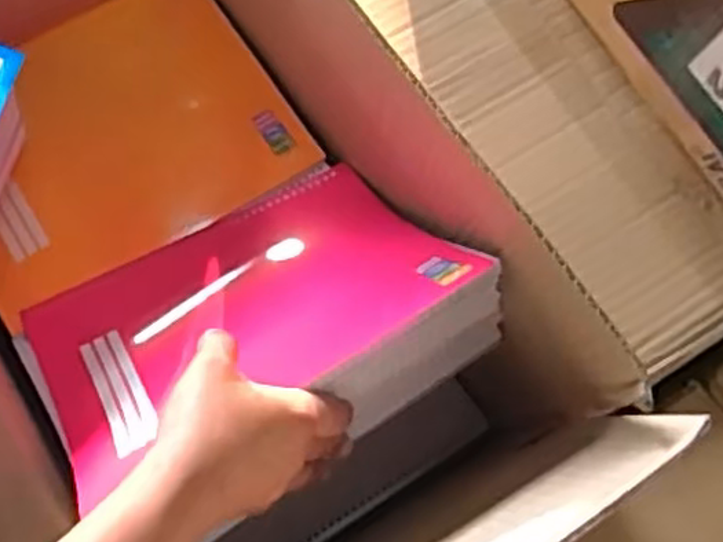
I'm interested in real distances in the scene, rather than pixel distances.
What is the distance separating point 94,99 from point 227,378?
31.1 centimetres

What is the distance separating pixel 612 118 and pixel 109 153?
34.4cm

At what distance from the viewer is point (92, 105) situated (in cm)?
62.8

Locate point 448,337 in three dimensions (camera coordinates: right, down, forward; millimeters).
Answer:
(46, 37, 522)

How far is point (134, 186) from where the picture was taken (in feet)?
2.03

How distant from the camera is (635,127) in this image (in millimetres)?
610

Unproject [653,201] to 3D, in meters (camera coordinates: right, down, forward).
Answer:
(0.178, -0.045, 0.591)

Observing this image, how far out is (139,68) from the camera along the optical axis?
2.094 feet

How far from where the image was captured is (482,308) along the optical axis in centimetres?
52.1

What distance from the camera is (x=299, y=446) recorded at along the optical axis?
17.05 inches

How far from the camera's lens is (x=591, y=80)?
0.62m

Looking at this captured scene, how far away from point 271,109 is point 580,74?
0.691ft

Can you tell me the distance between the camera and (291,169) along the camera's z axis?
0.63 m

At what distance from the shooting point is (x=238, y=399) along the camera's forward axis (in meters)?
0.41

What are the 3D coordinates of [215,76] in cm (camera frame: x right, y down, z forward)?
(-10.9, -14.5, 64.1)

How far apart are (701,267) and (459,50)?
204mm

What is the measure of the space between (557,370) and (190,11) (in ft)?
1.19
